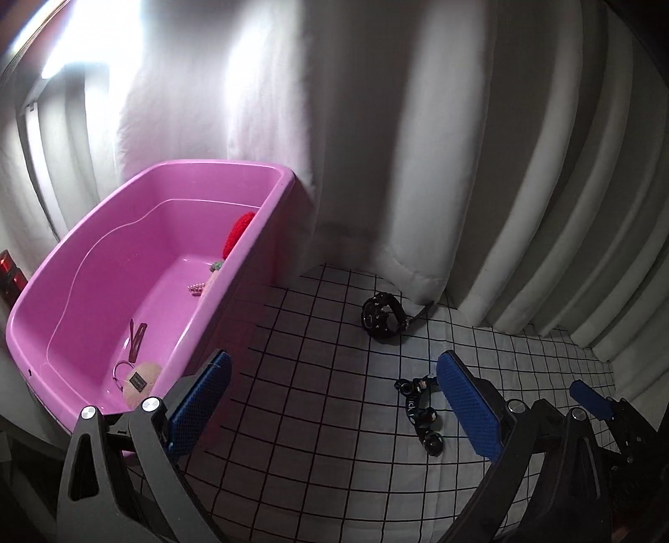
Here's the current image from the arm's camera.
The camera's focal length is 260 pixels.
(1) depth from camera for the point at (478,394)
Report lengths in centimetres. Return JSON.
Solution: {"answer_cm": 7.3}
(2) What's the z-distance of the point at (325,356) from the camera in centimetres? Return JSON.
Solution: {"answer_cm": 37.9}
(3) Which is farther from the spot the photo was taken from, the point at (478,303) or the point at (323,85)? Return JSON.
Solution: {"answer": "point at (478,303)"}
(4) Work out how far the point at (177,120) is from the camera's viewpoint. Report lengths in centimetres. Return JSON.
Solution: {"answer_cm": 27.9}
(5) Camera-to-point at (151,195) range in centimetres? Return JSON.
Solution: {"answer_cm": 31.7}
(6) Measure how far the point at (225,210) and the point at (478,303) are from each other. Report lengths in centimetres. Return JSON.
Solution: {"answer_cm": 42.3}
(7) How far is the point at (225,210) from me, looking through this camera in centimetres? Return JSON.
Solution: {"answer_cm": 35.6}
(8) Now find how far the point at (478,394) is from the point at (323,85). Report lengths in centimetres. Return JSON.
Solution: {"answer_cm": 28.6}
